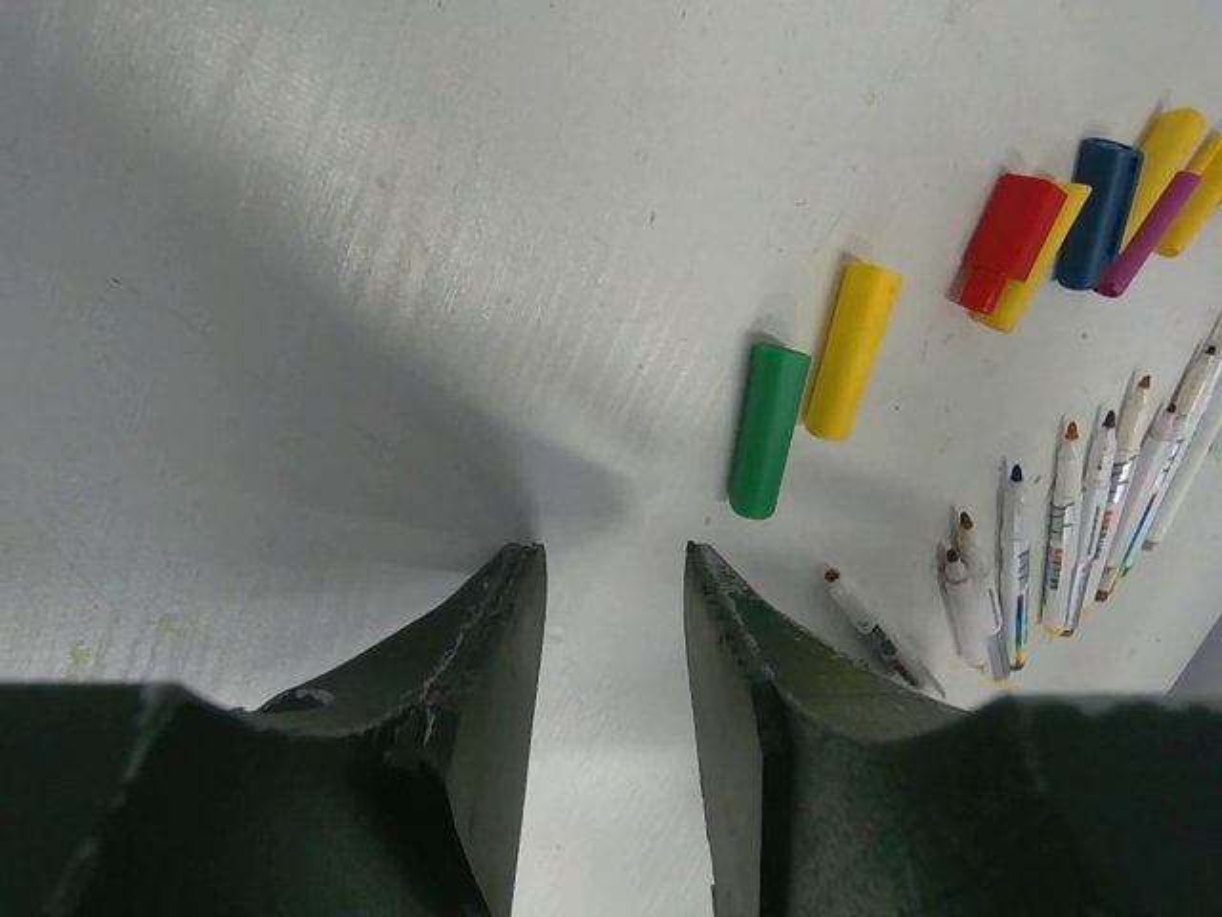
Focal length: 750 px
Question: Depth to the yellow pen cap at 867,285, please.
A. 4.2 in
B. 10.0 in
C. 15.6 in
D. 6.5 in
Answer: D

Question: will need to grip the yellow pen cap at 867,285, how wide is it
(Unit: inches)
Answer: 0.5 in

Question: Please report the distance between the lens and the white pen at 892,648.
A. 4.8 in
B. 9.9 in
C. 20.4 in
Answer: B

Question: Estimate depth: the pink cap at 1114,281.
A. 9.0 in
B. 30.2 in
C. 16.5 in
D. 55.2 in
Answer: A

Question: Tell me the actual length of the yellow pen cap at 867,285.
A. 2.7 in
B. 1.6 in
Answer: B

